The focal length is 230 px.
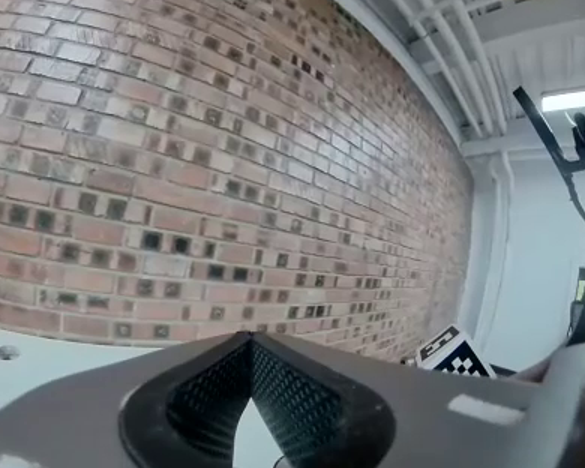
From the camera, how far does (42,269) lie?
1.032ft

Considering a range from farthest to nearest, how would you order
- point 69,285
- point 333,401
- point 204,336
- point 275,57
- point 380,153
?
point 380,153 > point 275,57 > point 204,336 > point 69,285 > point 333,401

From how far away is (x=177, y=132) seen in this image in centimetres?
49.8

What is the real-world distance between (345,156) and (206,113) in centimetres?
58.7

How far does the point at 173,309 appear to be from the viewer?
527mm

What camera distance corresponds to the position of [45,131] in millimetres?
292

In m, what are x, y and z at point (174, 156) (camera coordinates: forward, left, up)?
(0.500, 0.291, 0.198)

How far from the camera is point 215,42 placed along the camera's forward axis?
1.747 ft

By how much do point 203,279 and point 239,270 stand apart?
0.112 metres

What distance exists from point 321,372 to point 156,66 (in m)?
0.707

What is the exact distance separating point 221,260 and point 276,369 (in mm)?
560

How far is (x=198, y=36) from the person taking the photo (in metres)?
0.498

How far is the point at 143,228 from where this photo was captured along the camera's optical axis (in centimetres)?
46.6

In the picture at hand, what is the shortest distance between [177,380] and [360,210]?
1.012 metres

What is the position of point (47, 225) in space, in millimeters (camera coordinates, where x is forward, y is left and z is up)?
(319, 530, 15)

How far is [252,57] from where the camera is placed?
24.30 inches

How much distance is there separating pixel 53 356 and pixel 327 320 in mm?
924

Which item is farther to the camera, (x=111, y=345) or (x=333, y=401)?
(x=111, y=345)

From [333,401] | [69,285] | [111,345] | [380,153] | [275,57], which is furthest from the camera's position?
[380,153]

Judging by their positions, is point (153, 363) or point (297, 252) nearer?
point (153, 363)

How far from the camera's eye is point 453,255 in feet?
7.004

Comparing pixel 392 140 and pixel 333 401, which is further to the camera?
pixel 392 140

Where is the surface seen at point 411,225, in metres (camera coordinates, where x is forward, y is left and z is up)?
(1.369, -0.737, 0.048)
